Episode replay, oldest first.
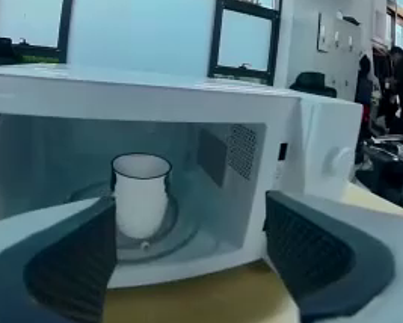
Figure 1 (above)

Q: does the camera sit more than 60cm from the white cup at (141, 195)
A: nope
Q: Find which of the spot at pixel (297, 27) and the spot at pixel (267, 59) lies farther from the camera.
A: spot at pixel (267, 59)
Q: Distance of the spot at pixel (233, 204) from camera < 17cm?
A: nope
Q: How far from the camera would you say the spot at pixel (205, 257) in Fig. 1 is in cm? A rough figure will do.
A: 30
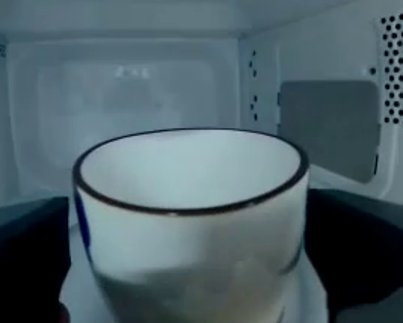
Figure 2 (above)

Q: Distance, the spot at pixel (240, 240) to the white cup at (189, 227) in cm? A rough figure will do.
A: 2
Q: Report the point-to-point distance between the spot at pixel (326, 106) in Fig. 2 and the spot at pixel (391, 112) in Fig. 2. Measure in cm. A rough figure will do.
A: 5
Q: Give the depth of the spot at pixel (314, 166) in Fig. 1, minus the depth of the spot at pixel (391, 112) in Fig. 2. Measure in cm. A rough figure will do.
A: 14
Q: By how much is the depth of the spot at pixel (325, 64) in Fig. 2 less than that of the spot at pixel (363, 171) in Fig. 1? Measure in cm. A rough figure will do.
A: 121
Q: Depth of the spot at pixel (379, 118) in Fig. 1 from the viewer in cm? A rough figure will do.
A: 309
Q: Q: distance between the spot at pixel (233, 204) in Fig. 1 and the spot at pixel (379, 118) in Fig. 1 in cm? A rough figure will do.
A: 393
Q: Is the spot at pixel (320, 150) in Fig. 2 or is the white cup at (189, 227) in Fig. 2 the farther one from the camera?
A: spot at pixel (320, 150) in Fig. 2
